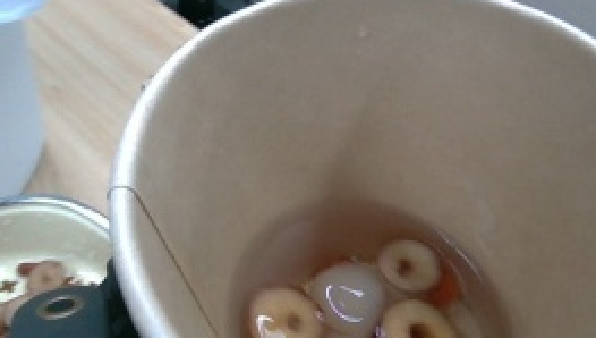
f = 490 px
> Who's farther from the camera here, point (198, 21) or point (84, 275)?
point (198, 21)
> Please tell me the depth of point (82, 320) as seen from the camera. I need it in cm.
6.7
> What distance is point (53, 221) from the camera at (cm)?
22.4
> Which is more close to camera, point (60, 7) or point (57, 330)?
point (57, 330)
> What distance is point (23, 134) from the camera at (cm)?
36.6
